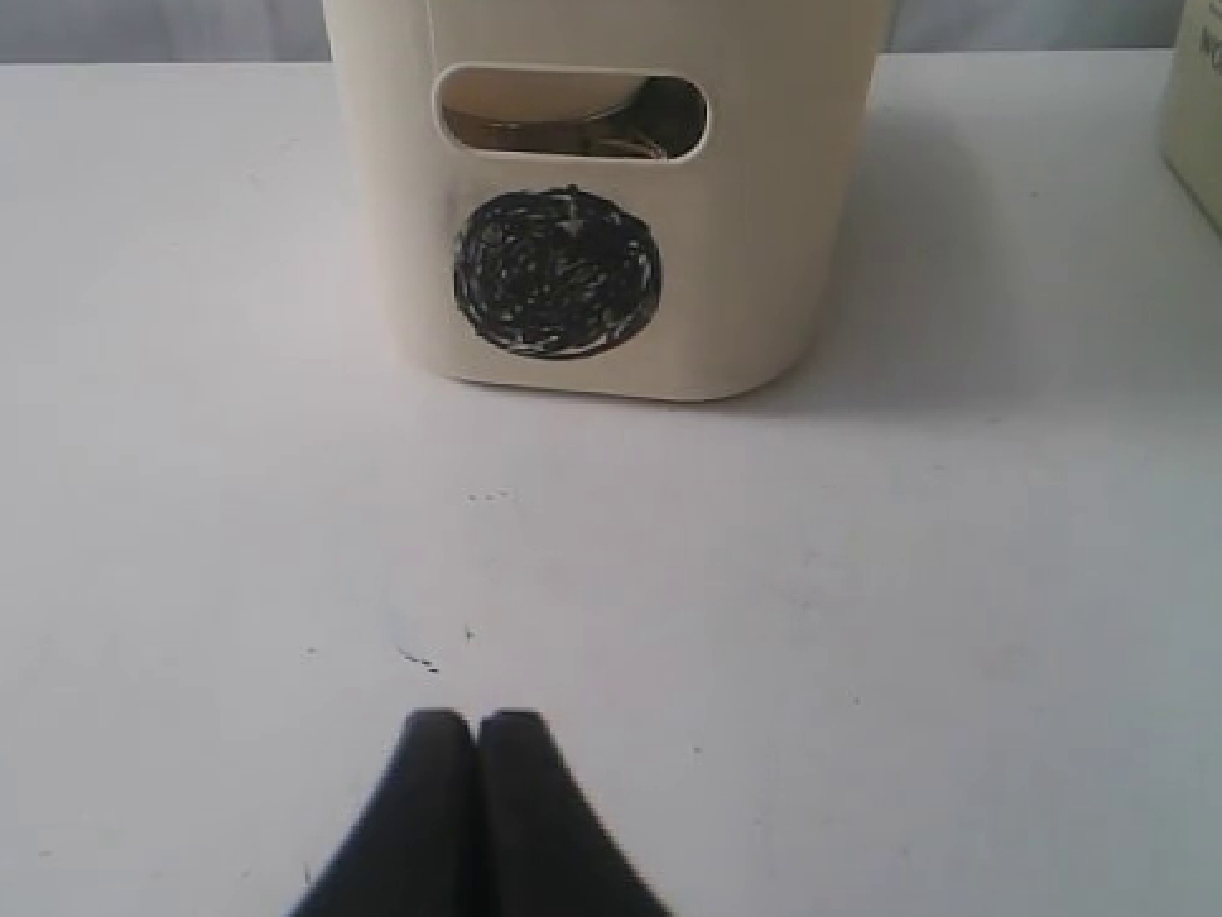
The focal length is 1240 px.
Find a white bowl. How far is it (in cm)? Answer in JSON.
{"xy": [521, 97], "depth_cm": 37.7}
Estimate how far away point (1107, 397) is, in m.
0.416
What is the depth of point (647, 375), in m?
0.411
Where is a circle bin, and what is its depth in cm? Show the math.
Position in the image: (650, 279)
Endpoints: (354, 160), (852, 160)
Apparent span = 852 - 354 = 498 px
True span ≈ 15.1 cm
Distance = focal length · true span / apparent span = 1240 · 15.1 / 498 = 37.6 cm
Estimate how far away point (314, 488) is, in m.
0.396
